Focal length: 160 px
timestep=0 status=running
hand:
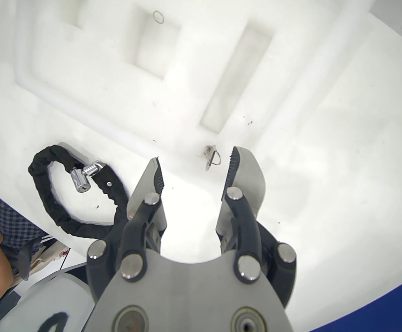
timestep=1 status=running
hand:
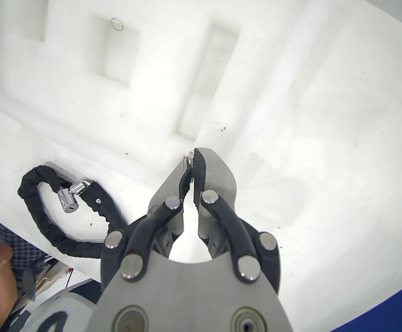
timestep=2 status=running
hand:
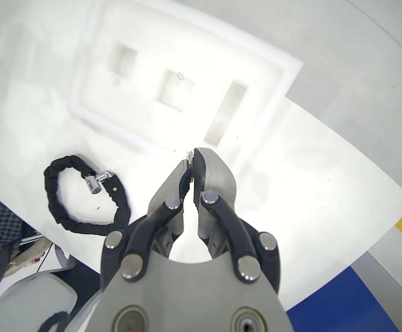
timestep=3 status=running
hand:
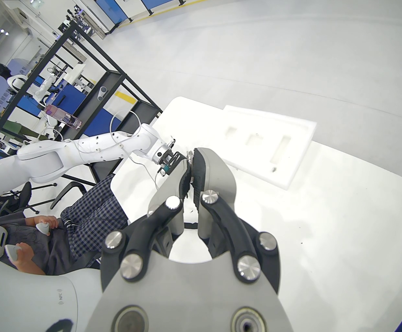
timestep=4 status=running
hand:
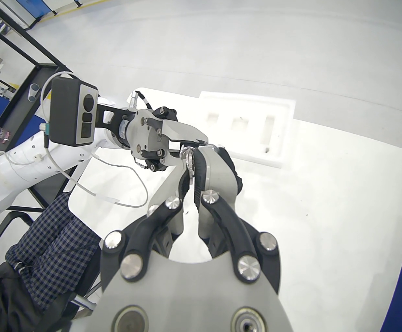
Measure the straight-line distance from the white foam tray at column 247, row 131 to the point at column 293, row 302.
0.449 m
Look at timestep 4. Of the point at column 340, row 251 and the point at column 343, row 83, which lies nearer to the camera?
the point at column 340, row 251
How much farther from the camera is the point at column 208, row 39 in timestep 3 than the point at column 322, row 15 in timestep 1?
1.992 m
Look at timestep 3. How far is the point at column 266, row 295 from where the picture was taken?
0.054 m
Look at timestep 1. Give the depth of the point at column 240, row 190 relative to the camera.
0.194 m
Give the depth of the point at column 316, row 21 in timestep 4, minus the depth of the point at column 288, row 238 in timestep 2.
0.955 m
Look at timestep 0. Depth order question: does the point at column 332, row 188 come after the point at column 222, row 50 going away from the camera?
yes
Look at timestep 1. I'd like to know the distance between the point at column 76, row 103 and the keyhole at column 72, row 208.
0.148 m
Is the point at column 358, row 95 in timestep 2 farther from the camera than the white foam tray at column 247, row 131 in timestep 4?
yes
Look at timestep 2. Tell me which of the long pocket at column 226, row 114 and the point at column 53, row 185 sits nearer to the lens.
the long pocket at column 226, row 114
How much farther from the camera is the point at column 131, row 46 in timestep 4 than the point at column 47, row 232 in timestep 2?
1.546 m
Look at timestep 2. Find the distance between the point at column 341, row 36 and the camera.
0.646 m
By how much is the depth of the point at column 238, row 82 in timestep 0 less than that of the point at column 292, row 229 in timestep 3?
0.267 m
